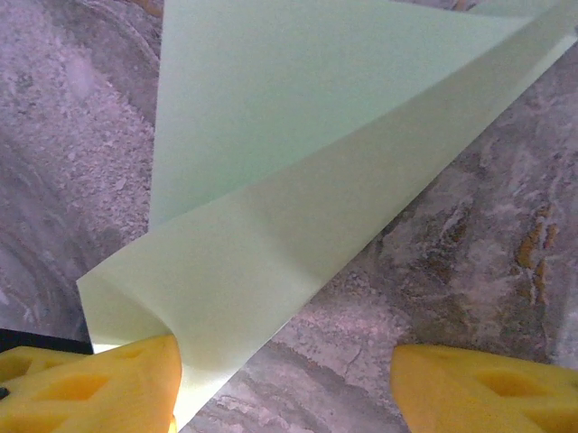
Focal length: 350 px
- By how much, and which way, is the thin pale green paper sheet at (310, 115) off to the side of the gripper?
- right by 0.3 cm
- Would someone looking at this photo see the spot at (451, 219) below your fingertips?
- no
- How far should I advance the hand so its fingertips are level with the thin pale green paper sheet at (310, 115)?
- 1.2 cm
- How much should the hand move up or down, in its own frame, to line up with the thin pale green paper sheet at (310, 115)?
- up by 5.9 cm
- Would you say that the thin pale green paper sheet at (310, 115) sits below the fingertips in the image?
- no
